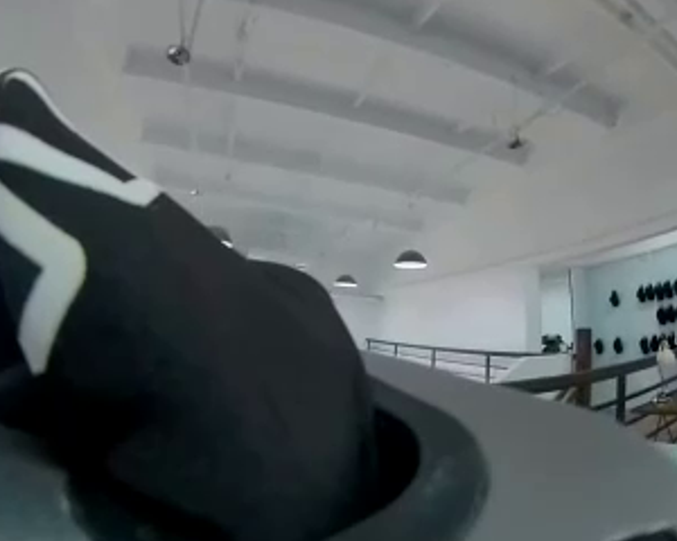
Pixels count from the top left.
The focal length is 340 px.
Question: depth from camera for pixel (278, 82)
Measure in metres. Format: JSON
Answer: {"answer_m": 3.35}

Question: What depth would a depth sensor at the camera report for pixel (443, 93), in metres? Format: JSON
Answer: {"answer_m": 3.38}

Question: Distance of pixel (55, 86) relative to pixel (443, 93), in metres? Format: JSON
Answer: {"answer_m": 3.94}

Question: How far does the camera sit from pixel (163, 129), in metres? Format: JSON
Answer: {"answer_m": 4.33}

